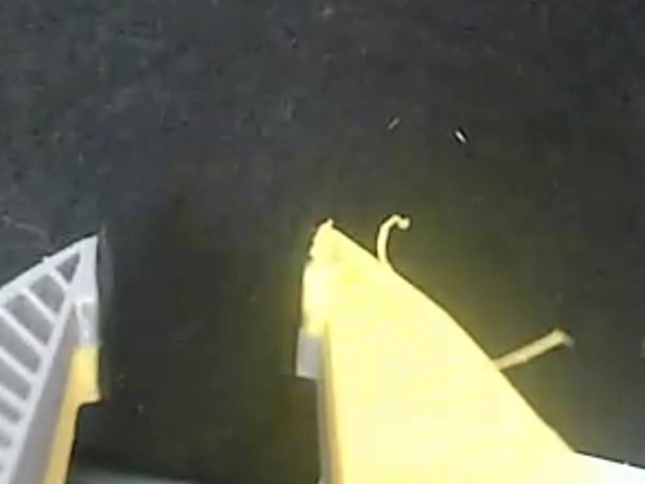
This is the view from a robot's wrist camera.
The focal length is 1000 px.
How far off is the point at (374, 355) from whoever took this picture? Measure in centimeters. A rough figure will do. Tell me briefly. Approximately 11 cm.
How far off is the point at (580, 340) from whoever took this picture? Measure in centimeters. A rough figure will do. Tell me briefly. Approximately 15 cm.
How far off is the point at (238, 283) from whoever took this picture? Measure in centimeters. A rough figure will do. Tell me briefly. Approximately 14 cm.
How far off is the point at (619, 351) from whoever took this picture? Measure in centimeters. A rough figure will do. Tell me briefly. Approximately 16 cm.
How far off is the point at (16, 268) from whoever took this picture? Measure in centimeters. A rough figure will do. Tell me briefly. Approximately 13 cm.
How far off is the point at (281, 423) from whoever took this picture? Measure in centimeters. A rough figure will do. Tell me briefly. Approximately 14 cm.
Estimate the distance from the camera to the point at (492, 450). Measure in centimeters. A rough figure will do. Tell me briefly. 9 cm or so.
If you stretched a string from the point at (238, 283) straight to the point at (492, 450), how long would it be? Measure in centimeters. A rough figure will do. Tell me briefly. Roughly 5 cm in a straight line.
